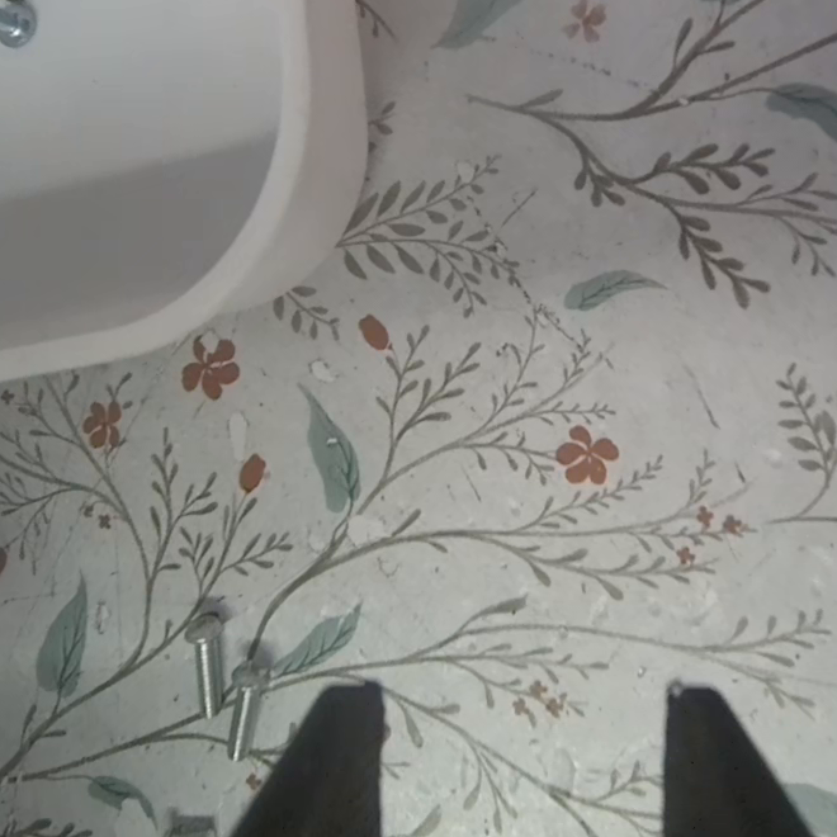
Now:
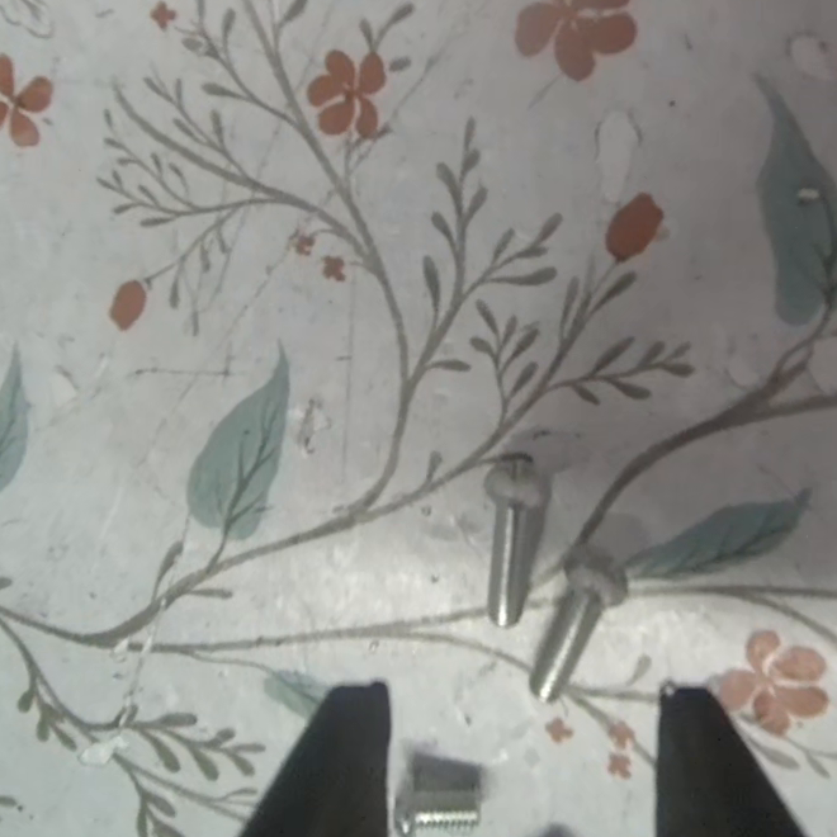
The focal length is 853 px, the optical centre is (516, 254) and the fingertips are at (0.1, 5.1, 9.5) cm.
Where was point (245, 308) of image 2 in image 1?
[60, 553]
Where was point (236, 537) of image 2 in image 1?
[65, 694]
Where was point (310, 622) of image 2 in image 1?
[111, 741]
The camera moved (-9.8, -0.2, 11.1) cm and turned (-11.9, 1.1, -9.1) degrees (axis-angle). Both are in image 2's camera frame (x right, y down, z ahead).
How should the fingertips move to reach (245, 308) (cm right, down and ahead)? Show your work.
Same point in image 1: (60, 553)
Lens distortion: small
Without the rotation = (60, 553) rotated by (11.9, -1.1, 9.1) degrees = (31, 294)
Parallax in x = 31 - 245 = -214 px
Pixels from centre = 31 - 516 = -485 px
Depth = (focal length · move right - pixels from centre · move ahead) / parallax = (853 · (-9.8) - (-485) · 11.1) / (-214) = (-8359.4 - (-5383.5)) / (-214) = -2975.9 / (-214) = 13.9 cm
Right of the camera = (x - centre x) · depth / focal length = (245 - 516) · 13.9 / 853 = -4.4 cm
Down from the camera = (y - centre y) · depth / focal length = (308 - 254) · 13.9 / 853 = 0.9 cm
Offset = (right, down, depth) - fingertips = (-4.4, 0.9, 13.9) - (0.1, 5.1, 9.5) = (-4.5, -4.2, 4.4) cm
Would closing now pinch that exact spot? no
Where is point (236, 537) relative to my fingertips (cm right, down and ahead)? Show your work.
Same point in image 1: (65, 694)
Lens distortion: small
Without the rotation = (65, 694) rotated by (11.9, -1.1, 9.1) degrees = (30, 422)
Parallax in x = 30 - 236 = -206 px
Pixels from centre = 30 - 516 = -486 px
Depth = (focal length · move right - pixels from centre · move ahead) / parallax = (853 · (-9.8) - (-486) · 11.1) / (-206) = (-8359.4 - (-5394.6)) / (-206) = -2964.8 / (-206) = 14.4 cm
Right of the camera ≈ -4.7 cm
Down from the camera ≈ 4.5 cm
Offset = (right, down, depth) - fingertips = (-4.7, 4.5, 14.4) - (0.1, 5.1, 9.5) = (-4.8, -0.6, 4.9) cm
Would closing now pinch that exact spot? no
